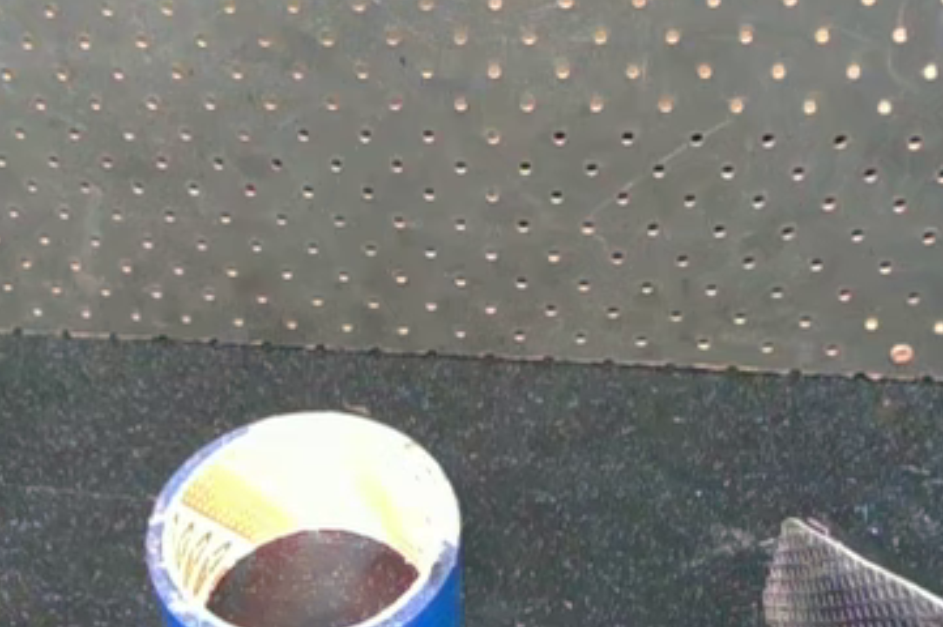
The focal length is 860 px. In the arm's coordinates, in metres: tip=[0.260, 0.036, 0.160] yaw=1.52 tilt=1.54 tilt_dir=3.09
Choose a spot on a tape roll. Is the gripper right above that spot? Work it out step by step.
Tape roll: at (309, 474)
Where the gripper would land: below the image
Offset right in the image ~ -0.033 m
Offset up in the image ~ 0.148 m
Image right, in the arm's axes = (cos(yaw), sin(yaw)) = (cos(1.52), sin(1.52)) = (0.051, 0.999)
Image up, in the arm's axes = (-sin(yaw), cos(yaw)) = (-0.999, 0.051)
Move = offset right * image right + offset up * image up = -0.033 * (0.051, 0.999) + 0.148 * (-0.999, 0.051) = (-0.150, -0.025) m
New position = tip + move = (0.260, 0.036) + (-0.150, -0.025) = (0.110, 0.011) m
Length of the move = sqrt((-0.150)**2 + (-0.025)**2) = 0.152 m
Lined up (within 0.02 m)? 0.152 >= 0.02, so no
